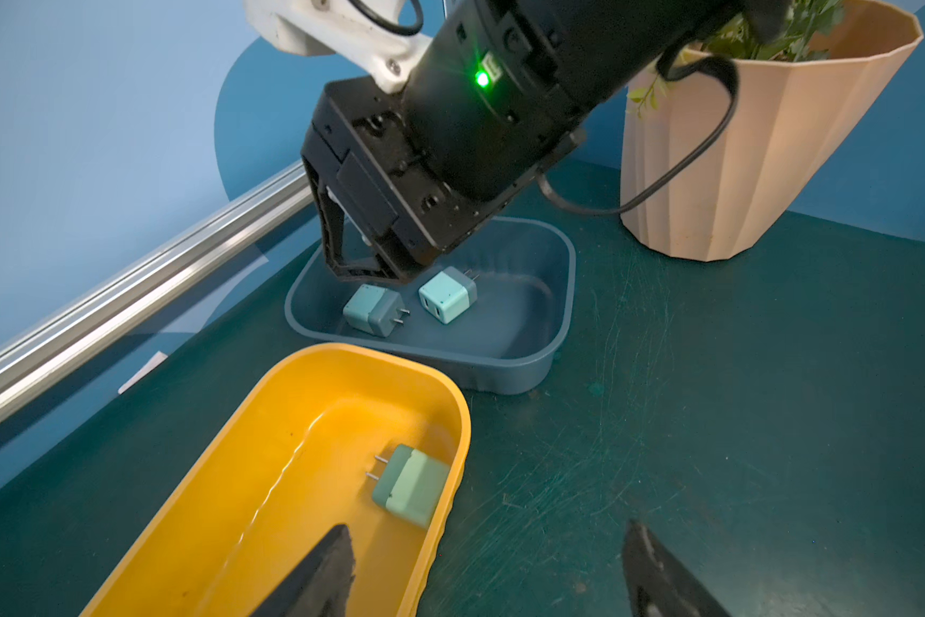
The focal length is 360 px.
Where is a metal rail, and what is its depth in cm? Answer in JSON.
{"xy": [84, 337], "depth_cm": 28.2}
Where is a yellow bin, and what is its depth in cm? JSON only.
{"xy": [277, 481], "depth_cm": 26.4}
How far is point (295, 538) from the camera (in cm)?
24.4
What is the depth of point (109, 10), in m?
0.27
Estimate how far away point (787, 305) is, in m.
0.33
